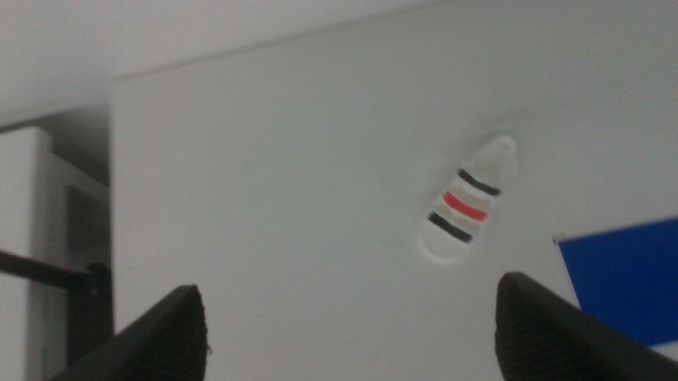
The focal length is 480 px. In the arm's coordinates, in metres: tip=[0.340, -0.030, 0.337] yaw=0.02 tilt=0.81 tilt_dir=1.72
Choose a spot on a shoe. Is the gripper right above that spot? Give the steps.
Shoe: at (469, 201)
Going straight down, the gripper lands at: (403, 374)
Gap right in the picture ≈ 0.073 m
Gap up in the picture ≈ 0.141 m
Picture right, in the arm's axes = (cos(yaw), sin(yaw)) = (cos(0.02), sin(0.02)) = (1.000, 0.020)
Picture up, in the arm's axes = (-sin(yaw), cos(yaw)) = (-0.020, 1.000)
Move = gap right × picture right + gap up × picture up = 0.073 × (1.000, 0.020) + 0.141 × (-0.020, 1.000) = (0.070, 0.142) m
Goal = tip + move = (0.340, -0.030) + (0.070, 0.142) = (0.410, 0.112) m
Distance to move = √(0.070² + 0.142²) = 0.158 m
Lined up (within 0.02 m)? 0.158 ≥ 0.02, so no
